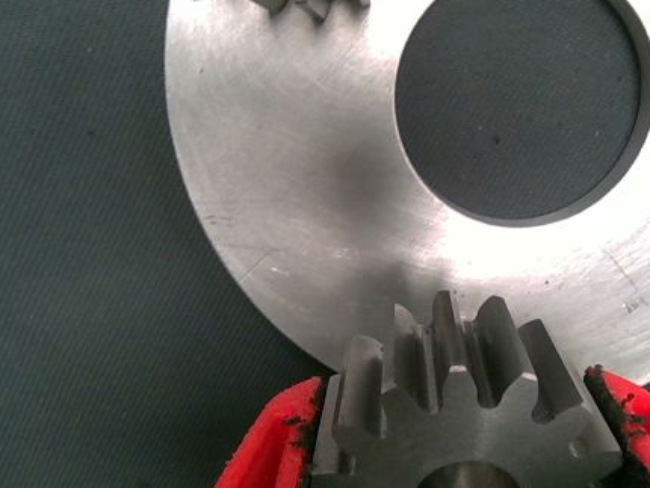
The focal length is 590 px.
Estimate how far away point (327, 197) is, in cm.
11.7
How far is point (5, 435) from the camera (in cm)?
13.7
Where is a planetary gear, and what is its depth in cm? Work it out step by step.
Pixel: (467, 450)
Endpoints: (316, 450), (617, 446)
Apparent size = sqrt((617 - 316)**2 + (450 - 446)**2) = 301 px
Physical size ~ 3.9 cm
Distance = focal length * physical size / apparent size = 590 * 3.9 / 301 = 7.6 cm
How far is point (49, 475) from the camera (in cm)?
14.1
